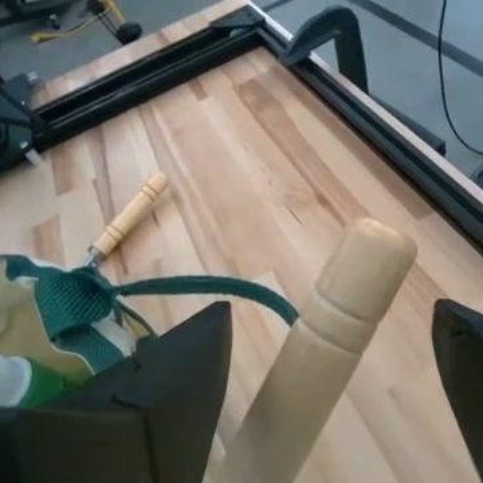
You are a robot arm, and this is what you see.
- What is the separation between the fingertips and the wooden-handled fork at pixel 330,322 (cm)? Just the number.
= 1.5
